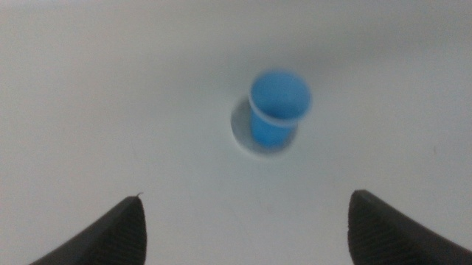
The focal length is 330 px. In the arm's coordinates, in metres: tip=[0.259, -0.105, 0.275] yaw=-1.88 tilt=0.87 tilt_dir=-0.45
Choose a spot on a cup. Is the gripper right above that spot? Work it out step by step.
Cup: at (279, 107)
Spot straight below the gripper: below the image
Error right in the image ≈ 0.084 m
Error up in the image ≈ 0.188 m
Image right, in the arm's axes = (cos(yaw), sin(yaw)) = (cos(-1.88), sin(-1.88)) = (-0.304, -0.953)
Image up, in the arm's axes = (-sin(yaw), cos(yaw)) = (0.953, -0.304)
Move = error right × image right + error up × image up = 0.084 × (-0.304, -0.953) + 0.188 × (0.953, -0.304) = (0.154, -0.137) m
New position = tip + move = (0.259, -0.105) + (0.154, -0.137) = (0.413, -0.242) m
Length of the move = √(0.154² + (-0.137)²) = 0.206 m
Lined up (within 0.02 m)? 0.206 ≥ 0.02, so no
